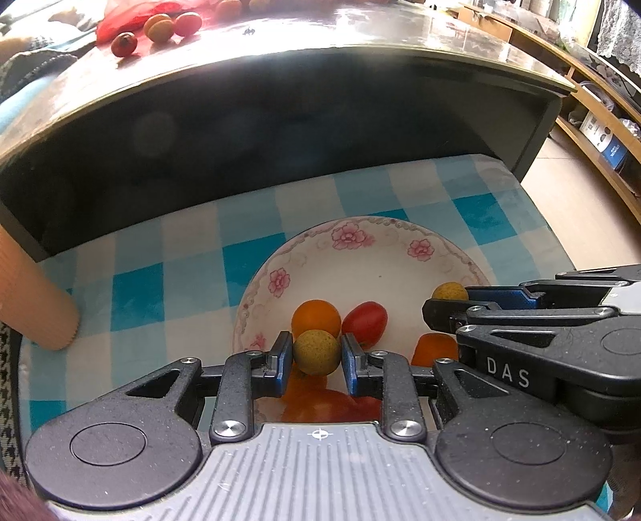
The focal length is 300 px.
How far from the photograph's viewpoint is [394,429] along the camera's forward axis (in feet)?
0.204

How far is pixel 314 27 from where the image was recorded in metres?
0.191

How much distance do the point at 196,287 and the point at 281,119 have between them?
0.149m

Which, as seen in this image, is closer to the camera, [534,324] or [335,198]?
[534,324]

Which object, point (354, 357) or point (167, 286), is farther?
point (167, 286)

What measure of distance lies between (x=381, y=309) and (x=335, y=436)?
0.464ft

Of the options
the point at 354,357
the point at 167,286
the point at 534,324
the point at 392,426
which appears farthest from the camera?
the point at 167,286

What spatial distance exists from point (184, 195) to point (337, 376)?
20.1cm

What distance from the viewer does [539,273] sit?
23.6 cm

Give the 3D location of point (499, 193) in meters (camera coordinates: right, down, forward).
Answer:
(0.199, -0.086, 0.282)

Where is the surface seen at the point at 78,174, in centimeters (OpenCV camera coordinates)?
(-19.9, -8.0, 17.7)

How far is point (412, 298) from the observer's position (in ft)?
0.717

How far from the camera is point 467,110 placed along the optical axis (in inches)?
9.36

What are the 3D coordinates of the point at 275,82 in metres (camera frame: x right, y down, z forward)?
(-0.031, -0.130, 0.175)

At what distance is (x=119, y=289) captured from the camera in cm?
22.6

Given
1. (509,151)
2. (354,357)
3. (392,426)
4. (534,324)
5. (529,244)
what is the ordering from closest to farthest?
1. (392,426)
2. (534,324)
3. (354,357)
4. (529,244)
5. (509,151)

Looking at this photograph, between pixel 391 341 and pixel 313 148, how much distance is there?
0.170 metres

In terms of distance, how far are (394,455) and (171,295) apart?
8.74 inches

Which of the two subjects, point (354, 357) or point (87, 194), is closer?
point (354, 357)

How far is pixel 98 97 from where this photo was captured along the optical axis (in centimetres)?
13.4

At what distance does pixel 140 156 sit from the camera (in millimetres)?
191

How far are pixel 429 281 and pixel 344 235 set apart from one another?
2.93 inches

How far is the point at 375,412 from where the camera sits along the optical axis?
0.158 metres
